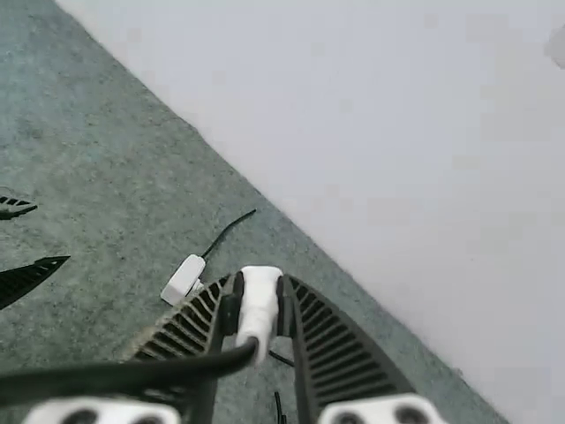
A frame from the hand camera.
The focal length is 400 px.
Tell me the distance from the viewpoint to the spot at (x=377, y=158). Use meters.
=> 0.465 meters.
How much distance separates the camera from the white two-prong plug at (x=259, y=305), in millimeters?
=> 117 millimeters.
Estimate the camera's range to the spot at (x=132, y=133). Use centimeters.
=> 51.4 centimeters.
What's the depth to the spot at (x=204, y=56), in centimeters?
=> 52.0 centimeters.
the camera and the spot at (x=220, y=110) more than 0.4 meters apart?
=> Yes.
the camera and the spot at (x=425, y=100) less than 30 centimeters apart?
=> No.
